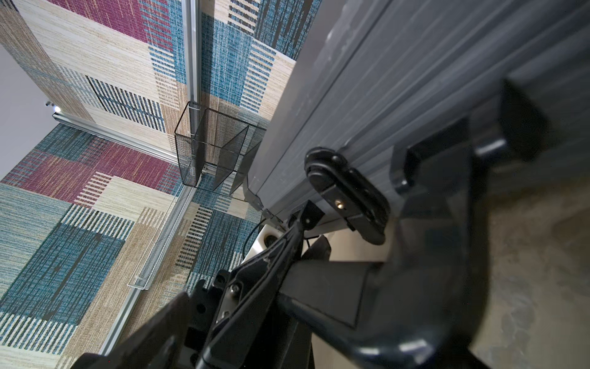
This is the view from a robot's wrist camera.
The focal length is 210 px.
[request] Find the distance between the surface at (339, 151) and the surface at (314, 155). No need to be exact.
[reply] 13 millimetres
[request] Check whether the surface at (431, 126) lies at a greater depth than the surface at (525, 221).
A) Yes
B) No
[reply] B) No
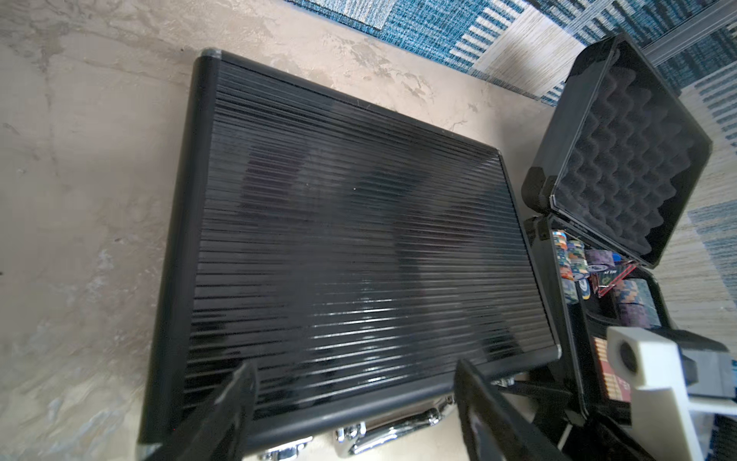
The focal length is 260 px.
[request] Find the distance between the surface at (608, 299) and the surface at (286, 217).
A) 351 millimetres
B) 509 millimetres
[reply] B) 509 millimetres
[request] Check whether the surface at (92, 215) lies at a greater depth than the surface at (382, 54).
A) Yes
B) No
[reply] B) No
